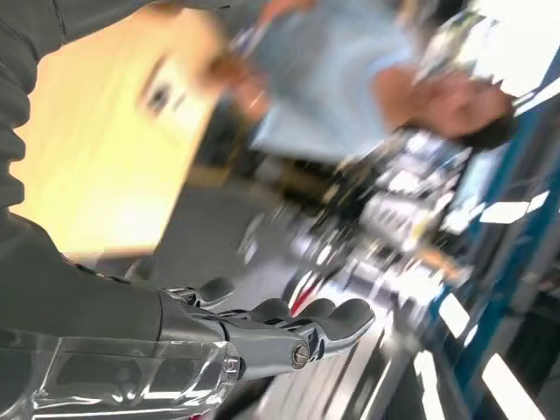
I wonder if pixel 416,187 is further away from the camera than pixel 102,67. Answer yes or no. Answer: yes
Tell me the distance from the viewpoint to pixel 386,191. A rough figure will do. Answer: around 2.2m
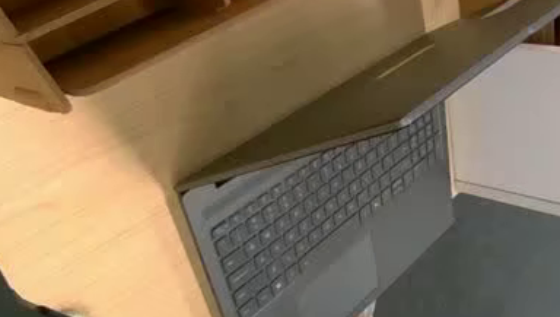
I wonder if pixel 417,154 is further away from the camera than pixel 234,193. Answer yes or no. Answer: yes
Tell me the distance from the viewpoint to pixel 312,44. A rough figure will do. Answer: around 0.6m
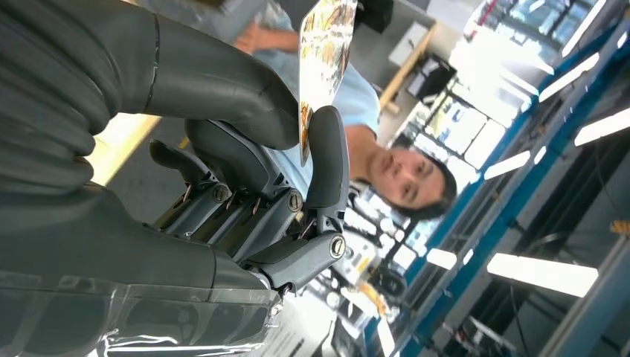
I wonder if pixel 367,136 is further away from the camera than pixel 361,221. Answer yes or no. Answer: no
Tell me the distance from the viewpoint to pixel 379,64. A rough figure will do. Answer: around 2.8m
